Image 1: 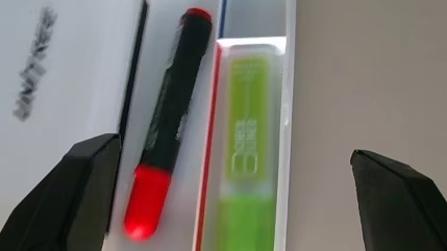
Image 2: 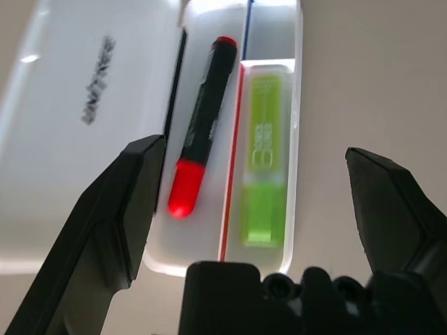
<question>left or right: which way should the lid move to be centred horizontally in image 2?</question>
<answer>right</answer>
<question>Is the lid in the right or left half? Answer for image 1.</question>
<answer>left</answer>
